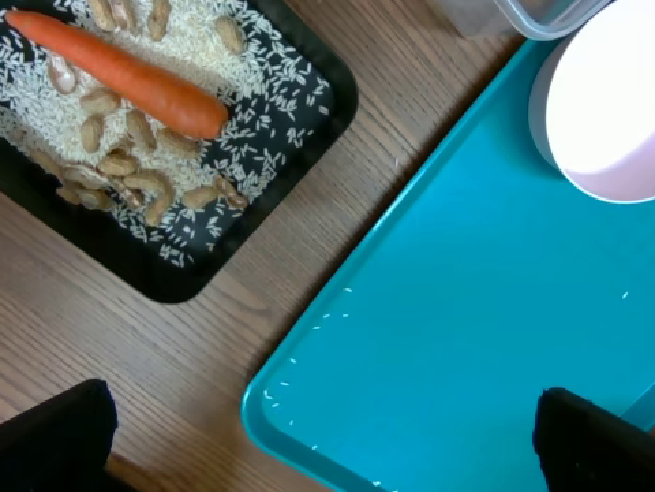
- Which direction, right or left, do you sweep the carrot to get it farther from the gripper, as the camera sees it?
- Left
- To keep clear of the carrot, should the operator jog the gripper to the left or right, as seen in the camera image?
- Right
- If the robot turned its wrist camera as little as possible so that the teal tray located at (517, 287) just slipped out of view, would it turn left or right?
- Left
